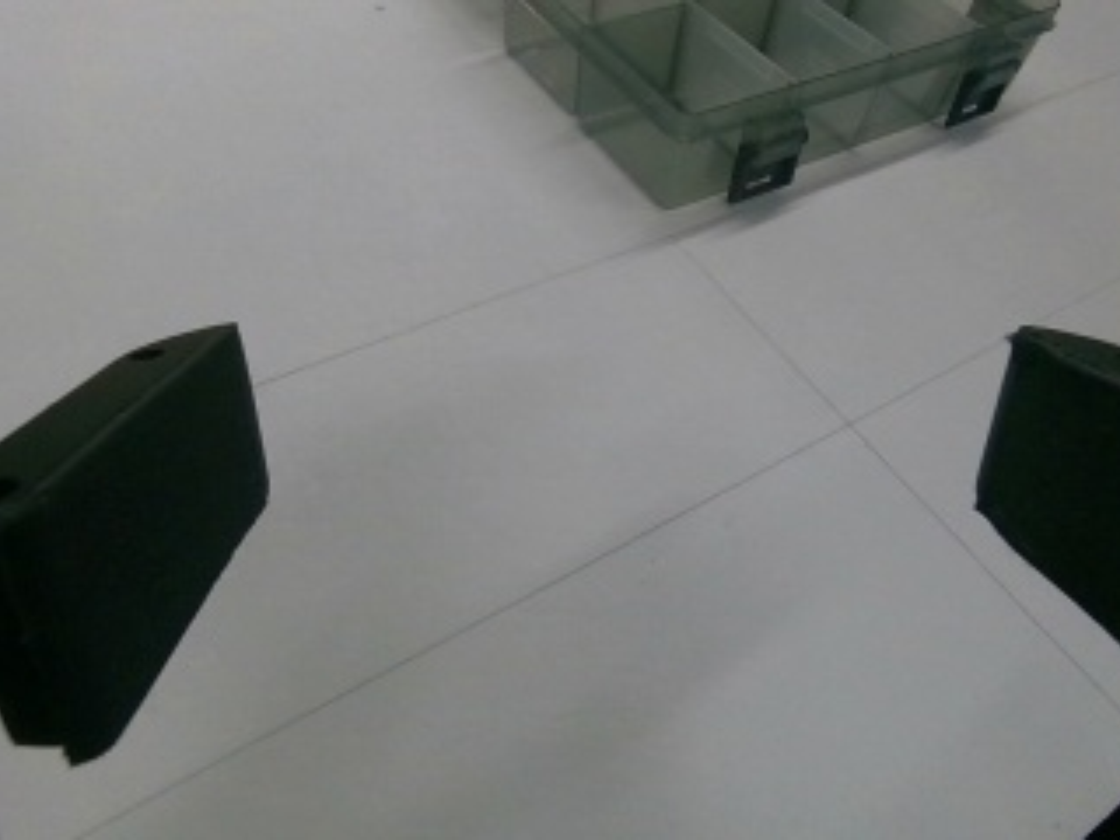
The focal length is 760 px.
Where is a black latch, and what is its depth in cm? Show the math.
Pixel: (775, 138)
Edges: (758, 194), (780, 117)
Size in pixels = sqrt((780 - 758)**2 + (194 - 117)**2) = 80 px
Physical size ~ 2.8 cm
Depth = focal length * physical size / size in pixels = 760 * 2.8 / 80 = 26.6 cm
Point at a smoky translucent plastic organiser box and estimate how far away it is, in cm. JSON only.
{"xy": [701, 85], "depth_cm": 29.1}
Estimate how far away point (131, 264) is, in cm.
24.0
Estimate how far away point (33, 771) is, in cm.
15.5
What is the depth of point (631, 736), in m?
0.17
